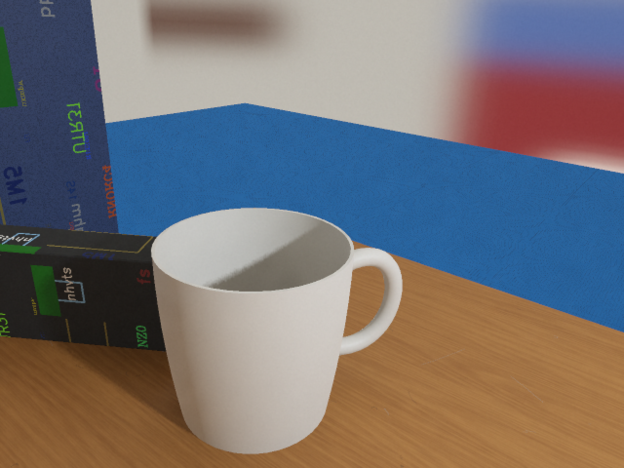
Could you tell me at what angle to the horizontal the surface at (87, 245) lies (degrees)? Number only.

0

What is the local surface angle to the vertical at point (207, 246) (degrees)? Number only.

2

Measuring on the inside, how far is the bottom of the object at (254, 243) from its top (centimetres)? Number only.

8.9

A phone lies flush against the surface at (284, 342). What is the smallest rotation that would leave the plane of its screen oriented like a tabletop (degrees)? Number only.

87

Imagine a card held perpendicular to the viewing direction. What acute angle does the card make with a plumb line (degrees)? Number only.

24

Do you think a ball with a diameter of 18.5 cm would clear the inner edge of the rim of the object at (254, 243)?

no

